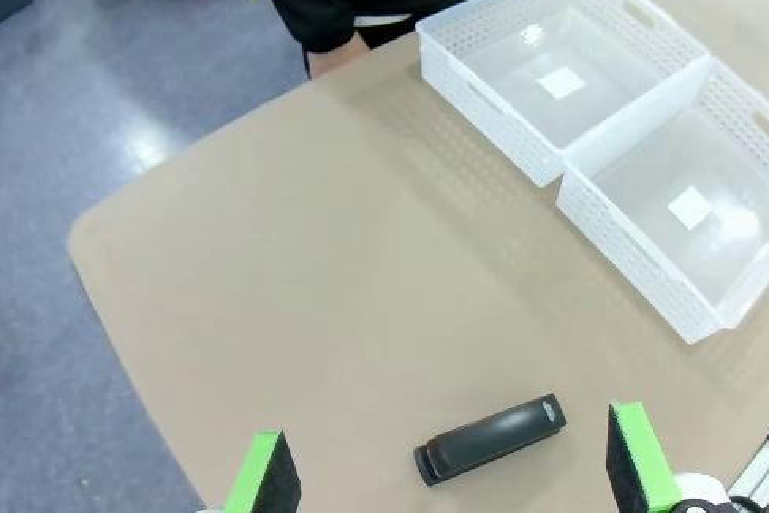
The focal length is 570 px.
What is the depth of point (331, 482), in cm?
43.4
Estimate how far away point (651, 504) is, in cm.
9.7
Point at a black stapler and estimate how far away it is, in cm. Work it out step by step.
Location: (492, 439)
Opposite edges: (419, 467), (559, 409)
Span in pixels = √((559 − 419)² + (467 − 409)²) = 152 px
Physical span ≈ 11.8 cm
Depth = focal length × physical span ÷ span in pixels = 570 × 11.8 ÷ 152 = 44.2 cm
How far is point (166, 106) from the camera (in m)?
1.795
